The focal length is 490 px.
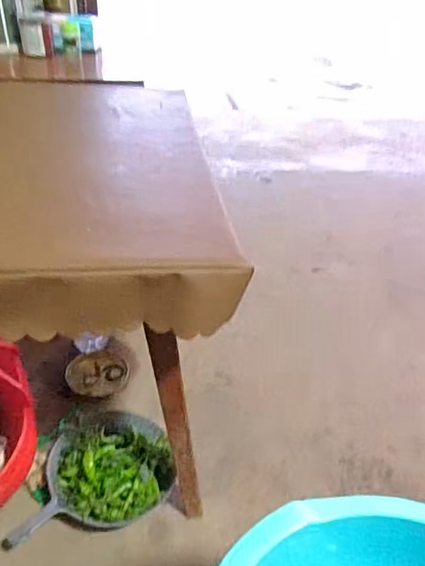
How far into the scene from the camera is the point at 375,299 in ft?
4.912

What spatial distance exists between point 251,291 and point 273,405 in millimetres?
414

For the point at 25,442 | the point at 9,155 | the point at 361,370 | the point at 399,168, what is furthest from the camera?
the point at 399,168

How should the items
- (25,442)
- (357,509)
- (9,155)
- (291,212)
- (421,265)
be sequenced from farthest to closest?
(291,212) → (421,265) → (25,442) → (9,155) → (357,509)

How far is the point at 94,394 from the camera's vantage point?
1.117m

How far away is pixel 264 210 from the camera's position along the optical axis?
71.05 inches

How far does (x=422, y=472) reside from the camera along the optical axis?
3.361 feet

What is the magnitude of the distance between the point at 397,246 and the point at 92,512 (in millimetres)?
1297

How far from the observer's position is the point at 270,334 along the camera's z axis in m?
1.320

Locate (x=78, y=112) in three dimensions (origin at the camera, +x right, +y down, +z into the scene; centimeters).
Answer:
(-23.4, -29.7, 85.6)

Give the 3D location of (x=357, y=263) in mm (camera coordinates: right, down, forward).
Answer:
(471, -62, 1610)

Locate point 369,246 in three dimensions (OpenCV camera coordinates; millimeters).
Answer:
(532, -122, 1683)

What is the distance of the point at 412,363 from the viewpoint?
51.27 inches

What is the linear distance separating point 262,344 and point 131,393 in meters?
0.372

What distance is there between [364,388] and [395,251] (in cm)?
62.1

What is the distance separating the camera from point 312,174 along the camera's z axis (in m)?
2.114

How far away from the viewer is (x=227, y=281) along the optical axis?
57.1 cm

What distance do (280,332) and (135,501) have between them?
0.606m

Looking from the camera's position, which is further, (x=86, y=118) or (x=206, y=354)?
(x=206, y=354)

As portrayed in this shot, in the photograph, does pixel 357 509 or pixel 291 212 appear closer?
pixel 357 509

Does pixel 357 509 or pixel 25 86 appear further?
pixel 25 86

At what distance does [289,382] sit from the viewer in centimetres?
119.0

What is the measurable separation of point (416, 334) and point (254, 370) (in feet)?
1.635
